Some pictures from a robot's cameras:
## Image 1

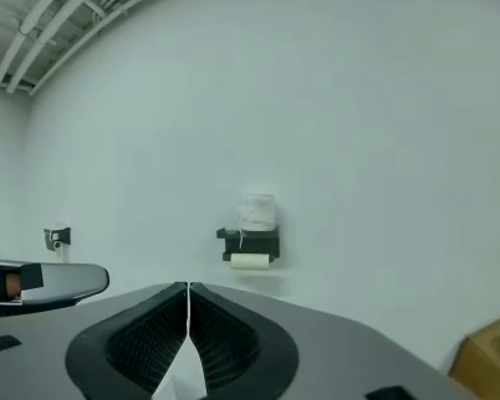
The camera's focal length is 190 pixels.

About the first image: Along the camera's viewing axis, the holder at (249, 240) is 50.1 cm out.
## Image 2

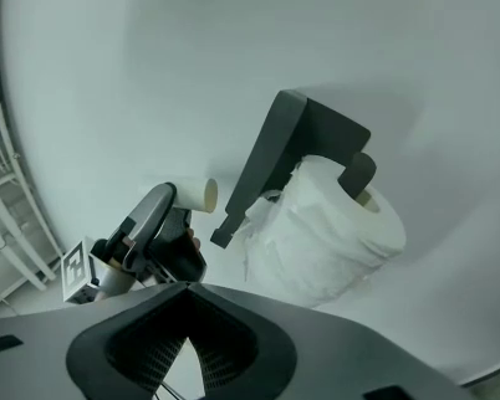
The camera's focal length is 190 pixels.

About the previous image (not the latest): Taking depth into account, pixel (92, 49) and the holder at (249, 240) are 165.3 cm apart.
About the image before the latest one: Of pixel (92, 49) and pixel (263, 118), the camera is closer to pixel (263, 118).
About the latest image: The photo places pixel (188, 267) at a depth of 22.9 cm.
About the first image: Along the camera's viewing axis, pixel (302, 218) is 55.8 cm out.
